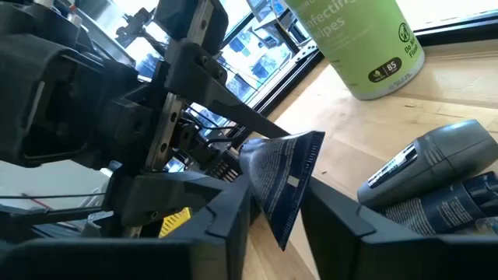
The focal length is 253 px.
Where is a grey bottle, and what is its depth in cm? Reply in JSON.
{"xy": [424, 168], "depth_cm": 18.9}
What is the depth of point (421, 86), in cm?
30.4
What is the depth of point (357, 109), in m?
0.36
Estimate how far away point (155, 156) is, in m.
0.16
